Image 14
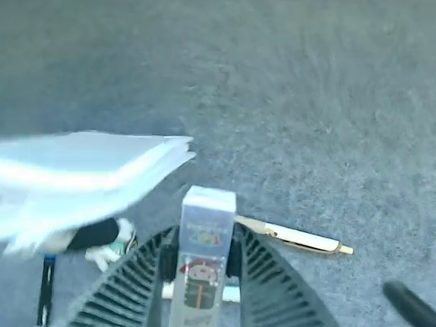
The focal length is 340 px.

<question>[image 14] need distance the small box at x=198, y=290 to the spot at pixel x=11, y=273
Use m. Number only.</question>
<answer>0.305</answer>
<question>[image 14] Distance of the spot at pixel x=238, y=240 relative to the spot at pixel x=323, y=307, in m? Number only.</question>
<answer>0.038</answer>
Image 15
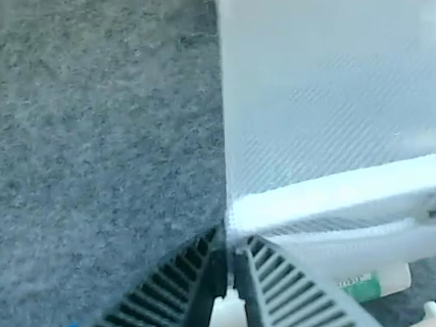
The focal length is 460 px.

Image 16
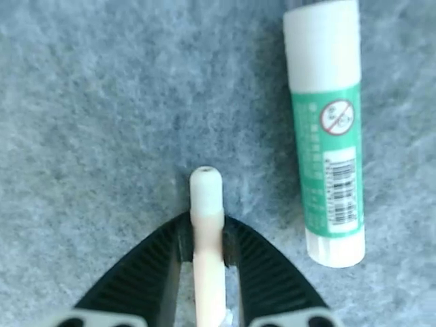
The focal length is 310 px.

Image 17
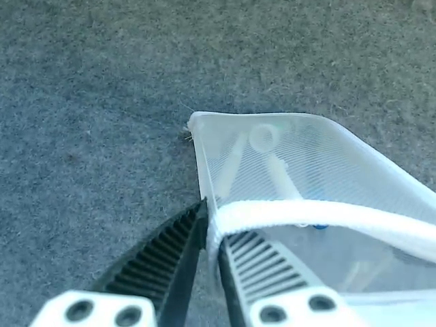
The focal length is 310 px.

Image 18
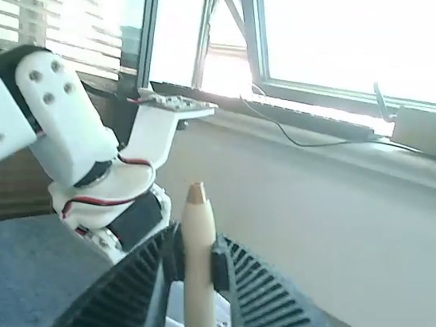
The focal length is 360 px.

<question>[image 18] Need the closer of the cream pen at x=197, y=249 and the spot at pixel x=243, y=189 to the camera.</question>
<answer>cream pen at x=197, y=249</answer>
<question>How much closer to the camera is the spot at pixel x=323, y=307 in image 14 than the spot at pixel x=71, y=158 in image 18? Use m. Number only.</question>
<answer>0.090</answer>
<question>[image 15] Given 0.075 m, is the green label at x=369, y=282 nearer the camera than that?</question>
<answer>no</answer>
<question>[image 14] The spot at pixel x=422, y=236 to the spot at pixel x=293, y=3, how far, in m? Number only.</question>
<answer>0.254</answer>
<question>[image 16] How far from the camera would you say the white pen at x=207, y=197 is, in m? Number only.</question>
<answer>0.106</answer>
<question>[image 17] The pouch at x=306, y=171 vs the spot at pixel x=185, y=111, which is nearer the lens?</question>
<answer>pouch at x=306, y=171</answer>
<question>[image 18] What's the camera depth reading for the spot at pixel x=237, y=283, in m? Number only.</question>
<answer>0.097</answer>
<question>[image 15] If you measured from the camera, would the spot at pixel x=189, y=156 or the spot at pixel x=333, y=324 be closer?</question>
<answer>spot at pixel x=333, y=324</answer>
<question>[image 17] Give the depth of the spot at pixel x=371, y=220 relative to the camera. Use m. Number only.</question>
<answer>0.122</answer>
